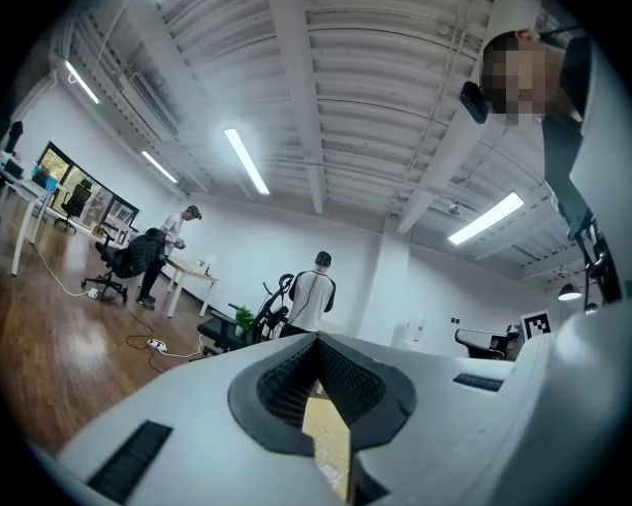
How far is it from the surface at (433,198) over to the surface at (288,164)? 225.6 centimetres
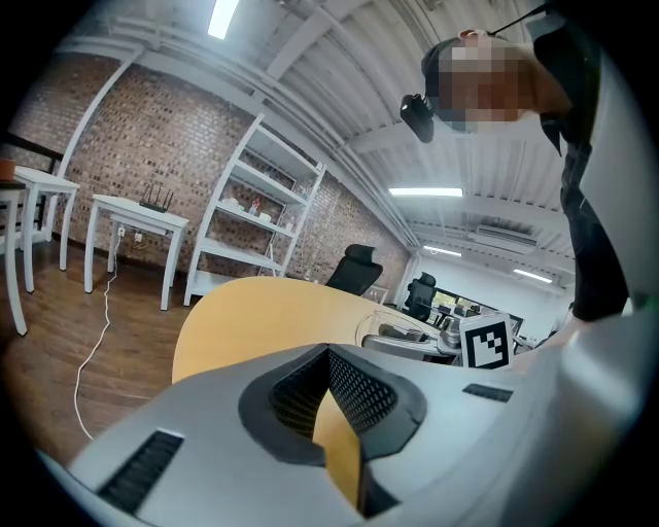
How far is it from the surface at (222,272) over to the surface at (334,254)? 203.1 centimetres
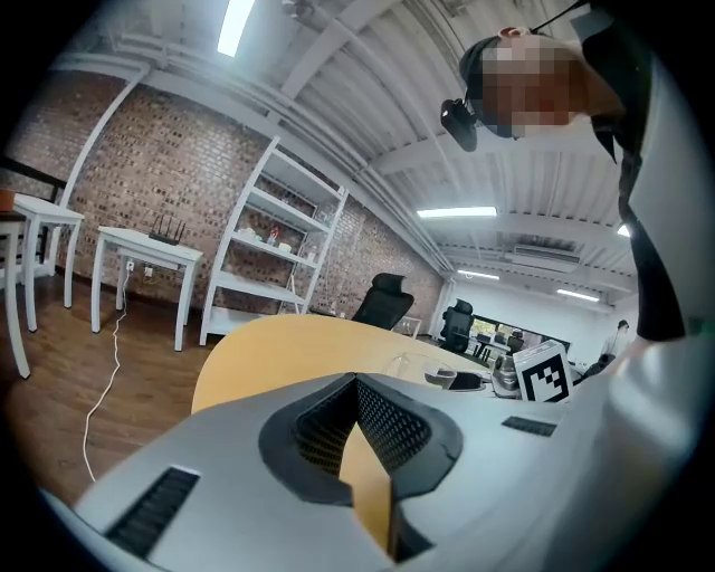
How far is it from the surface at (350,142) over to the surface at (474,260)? 406.3 centimetres
